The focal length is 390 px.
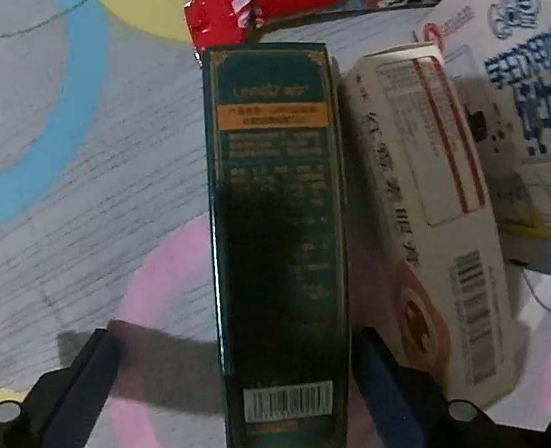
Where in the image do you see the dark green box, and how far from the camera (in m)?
[276, 243], 0.095 m

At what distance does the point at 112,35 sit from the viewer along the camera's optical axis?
0.106 meters

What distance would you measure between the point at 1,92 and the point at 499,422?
0.766 feet

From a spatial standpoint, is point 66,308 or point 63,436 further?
point 66,308

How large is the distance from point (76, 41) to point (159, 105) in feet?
0.125

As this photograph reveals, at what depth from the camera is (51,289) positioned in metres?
0.106

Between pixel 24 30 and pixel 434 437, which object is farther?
pixel 24 30

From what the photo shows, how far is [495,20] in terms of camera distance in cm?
7.9

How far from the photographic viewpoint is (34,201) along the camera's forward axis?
0.104 meters

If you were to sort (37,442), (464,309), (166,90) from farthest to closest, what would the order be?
(166,90) → (464,309) → (37,442)

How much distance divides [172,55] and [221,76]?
2.8 cm

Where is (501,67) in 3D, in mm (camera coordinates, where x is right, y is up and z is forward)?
(60, 41, 84)

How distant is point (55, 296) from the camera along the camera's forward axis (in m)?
0.107

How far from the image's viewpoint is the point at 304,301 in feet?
0.315

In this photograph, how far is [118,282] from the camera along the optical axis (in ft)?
0.359

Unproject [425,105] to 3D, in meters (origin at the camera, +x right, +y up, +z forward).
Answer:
(0.037, 0.029, 0.087)

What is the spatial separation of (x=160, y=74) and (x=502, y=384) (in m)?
0.136

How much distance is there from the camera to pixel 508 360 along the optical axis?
9.1 centimetres
